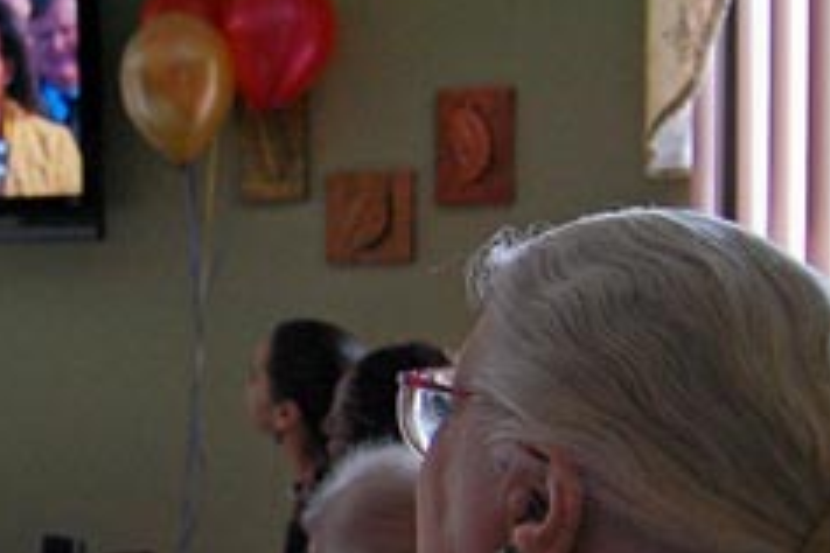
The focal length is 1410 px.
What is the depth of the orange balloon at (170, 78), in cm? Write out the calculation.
Edges: (177, 11), (177, 164)
Actual span ≈ 34.0 cm
Span in pixels = 164 - 11 = 153 px
Distance from the camera = focal length · actual span / span in pixels = 1410 · 34.0 / 153 = 313.3 cm
